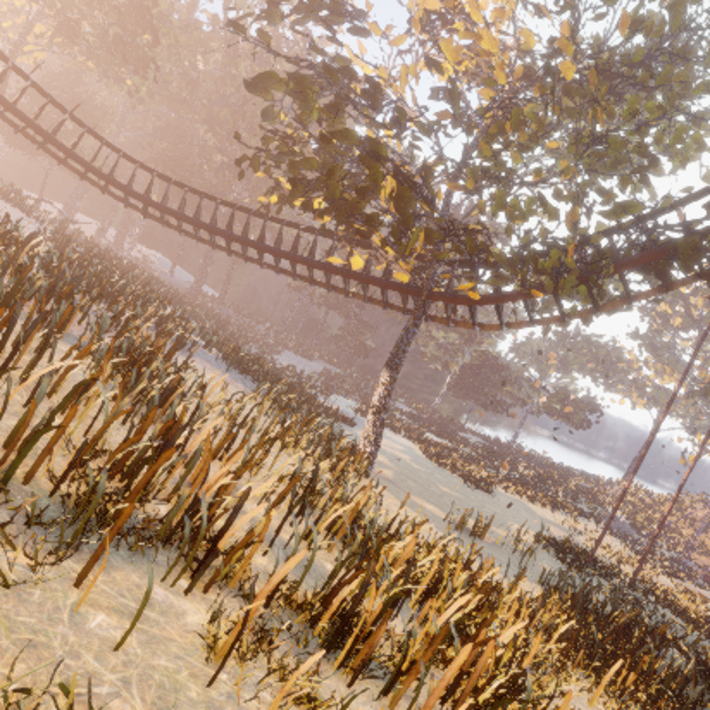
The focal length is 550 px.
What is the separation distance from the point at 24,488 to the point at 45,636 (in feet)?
6.52

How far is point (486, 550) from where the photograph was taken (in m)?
20.1

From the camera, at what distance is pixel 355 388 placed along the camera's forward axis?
58272mm

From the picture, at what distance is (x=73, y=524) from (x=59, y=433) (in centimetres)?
89

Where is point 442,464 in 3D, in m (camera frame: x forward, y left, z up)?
(33.15, -5.10, -6.69)

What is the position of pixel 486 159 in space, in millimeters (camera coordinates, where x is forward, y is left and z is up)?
(17307, -3877, 5786)

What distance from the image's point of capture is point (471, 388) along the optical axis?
6156 centimetres

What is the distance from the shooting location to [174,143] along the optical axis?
56784mm

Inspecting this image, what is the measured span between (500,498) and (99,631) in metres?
30.4

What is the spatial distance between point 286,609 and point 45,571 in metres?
3.01

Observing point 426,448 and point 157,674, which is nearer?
point 157,674

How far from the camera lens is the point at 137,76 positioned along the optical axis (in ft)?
138

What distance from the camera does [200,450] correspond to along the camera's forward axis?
7.15m

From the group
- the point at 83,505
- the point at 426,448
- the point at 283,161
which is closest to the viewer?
the point at 83,505

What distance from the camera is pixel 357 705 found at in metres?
5.31

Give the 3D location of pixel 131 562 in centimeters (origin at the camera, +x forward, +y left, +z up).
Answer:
(504, 215, -201)

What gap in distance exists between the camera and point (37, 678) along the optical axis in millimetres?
3189

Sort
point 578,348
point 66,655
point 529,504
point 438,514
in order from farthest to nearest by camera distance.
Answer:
1. point 578,348
2. point 529,504
3. point 438,514
4. point 66,655

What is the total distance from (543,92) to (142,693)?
48.3 feet

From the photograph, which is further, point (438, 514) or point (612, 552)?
point (612, 552)

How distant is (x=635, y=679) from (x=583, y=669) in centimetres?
105

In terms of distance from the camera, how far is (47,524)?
4531 mm

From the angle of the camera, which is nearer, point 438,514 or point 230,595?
point 230,595
